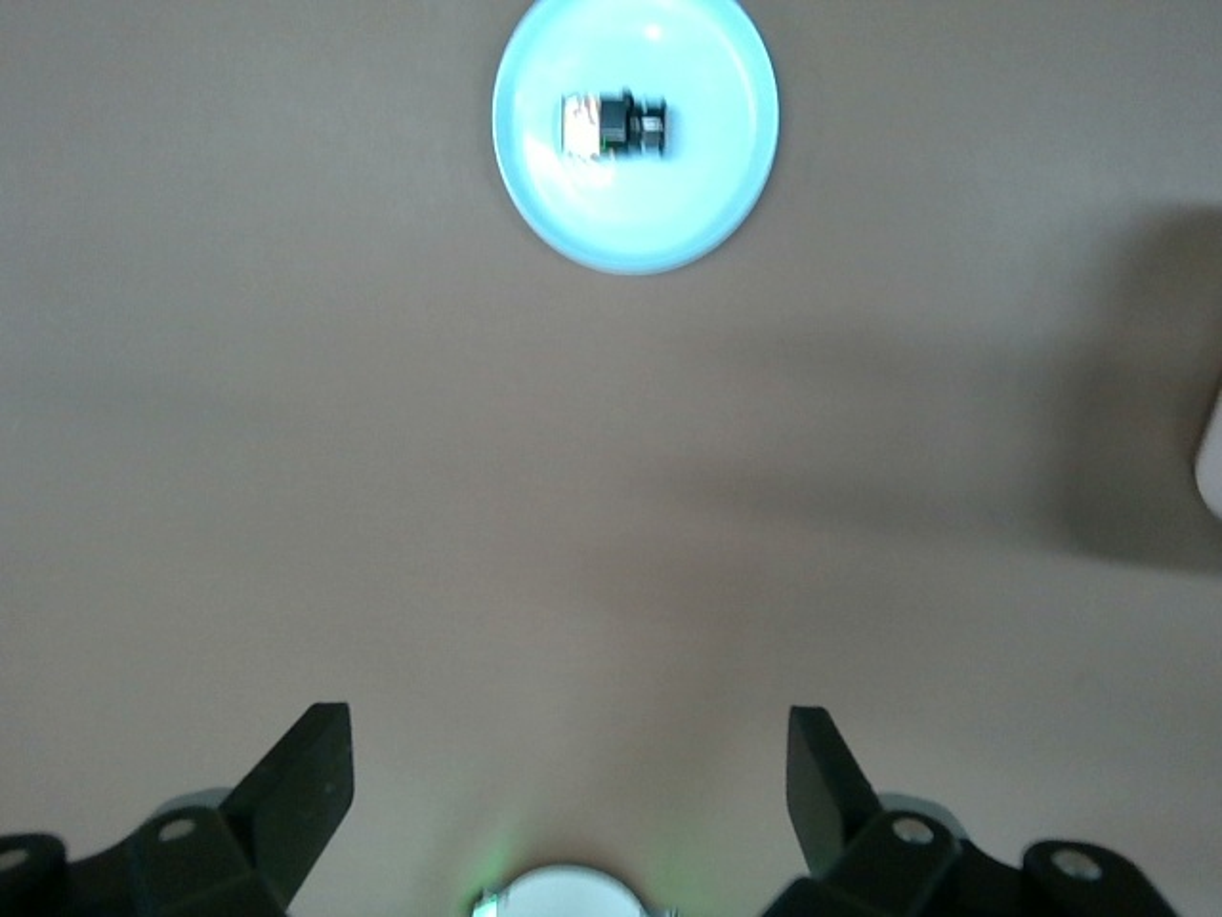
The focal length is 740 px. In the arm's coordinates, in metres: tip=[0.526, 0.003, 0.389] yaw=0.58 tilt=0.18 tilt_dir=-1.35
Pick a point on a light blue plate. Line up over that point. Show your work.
Light blue plate: pixel (631, 214)
Going straight down, the gripper lands at: (637, 413)
Gap right in the image ≈ -0.002 m
Gap up in the image ≈ 0.140 m
Image right, in the arm's axes = (cos(yaw), sin(yaw)) = (cos(0.58), sin(0.58)) = (0.836, 0.548)
Image up, in the arm's axes = (-sin(yaw), cos(yaw)) = (-0.548, 0.836)
Move = gap right · image right + gap up · image up = -0.002 · (0.836, 0.548) + 0.140 · (-0.548, 0.836) = (-0.078, 0.116) m
New position = tip + move = (0.526, 0.003) + (-0.078, 0.116) = (0.448, 0.119) m
Distance to move = √((-0.078)² + 0.116²) = 0.140 m
Lined up before moving (within 0.02 m)? 0.140 ≥ 0.02, so no
